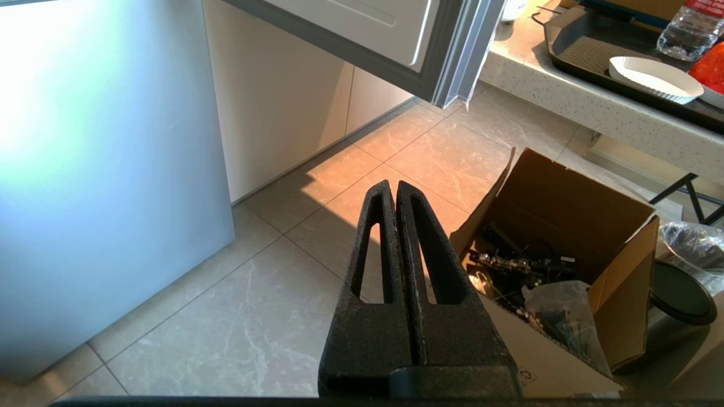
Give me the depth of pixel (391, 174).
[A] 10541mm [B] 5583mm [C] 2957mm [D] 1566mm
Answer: D
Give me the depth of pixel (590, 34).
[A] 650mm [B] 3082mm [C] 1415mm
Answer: A
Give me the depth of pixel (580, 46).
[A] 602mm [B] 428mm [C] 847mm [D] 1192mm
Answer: A
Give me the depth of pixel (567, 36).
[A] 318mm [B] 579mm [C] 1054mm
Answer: B
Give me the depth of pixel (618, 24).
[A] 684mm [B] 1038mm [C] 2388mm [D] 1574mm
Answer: A
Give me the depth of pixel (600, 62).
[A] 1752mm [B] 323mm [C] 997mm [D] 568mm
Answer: D
